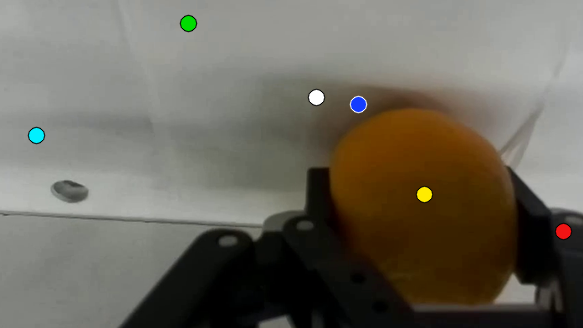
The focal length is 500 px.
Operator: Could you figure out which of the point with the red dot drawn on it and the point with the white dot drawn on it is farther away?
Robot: the point with the white dot drawn on it
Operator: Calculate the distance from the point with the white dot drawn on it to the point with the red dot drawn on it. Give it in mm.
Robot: 80 mm
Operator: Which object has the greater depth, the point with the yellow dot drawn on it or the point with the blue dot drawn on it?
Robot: the point with the blue dot drawn on it
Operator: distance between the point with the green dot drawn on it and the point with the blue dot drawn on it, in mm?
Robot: 58 mm
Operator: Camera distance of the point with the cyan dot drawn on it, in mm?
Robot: 169 mm
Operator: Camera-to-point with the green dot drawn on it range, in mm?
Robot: 138 mm
